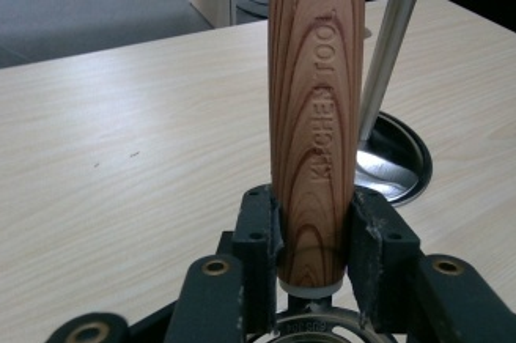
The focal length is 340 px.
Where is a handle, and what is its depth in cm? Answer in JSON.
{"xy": [313, 142], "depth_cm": 9.0}
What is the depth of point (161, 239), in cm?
25.6
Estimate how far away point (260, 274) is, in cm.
7.8
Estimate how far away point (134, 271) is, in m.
0.238
